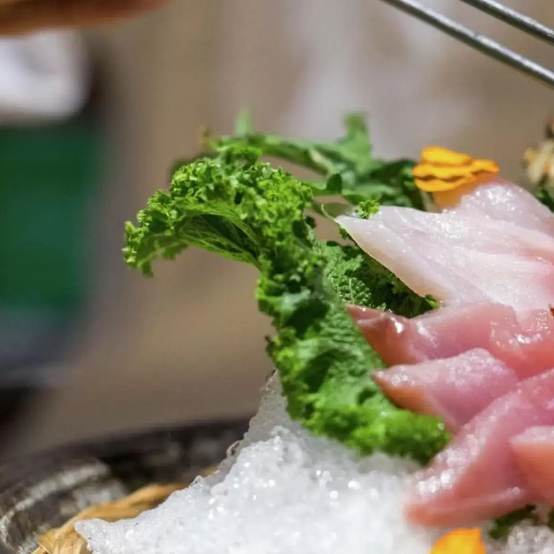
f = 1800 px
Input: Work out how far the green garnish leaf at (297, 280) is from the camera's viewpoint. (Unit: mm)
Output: 368 millimetres
